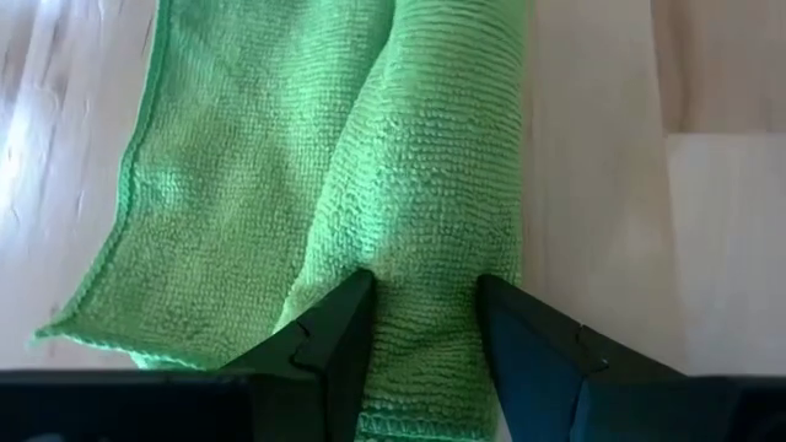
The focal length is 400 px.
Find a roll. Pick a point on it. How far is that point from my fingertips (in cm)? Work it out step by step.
Where the fingertips would meet: pixel (433, 294), depth ≈ 11.0 cm
Roll: pixel (429, 146), depth ≈ 10.3 cm
Forward = object depth - fingertip depth = 10.3 - 11.0 = -0.7 cm
Right of the fingertips ≈ -0.2 cm
Down from the fingertips ≈ -3.9 cm
Straight-line distance = √(forward² + right² + down²) = √((-0.7)² + (-0.2)² + (-3.9)²) = 4.0 cm
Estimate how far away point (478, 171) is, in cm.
10.4
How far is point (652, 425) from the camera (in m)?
0.046
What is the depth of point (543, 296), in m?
0.106
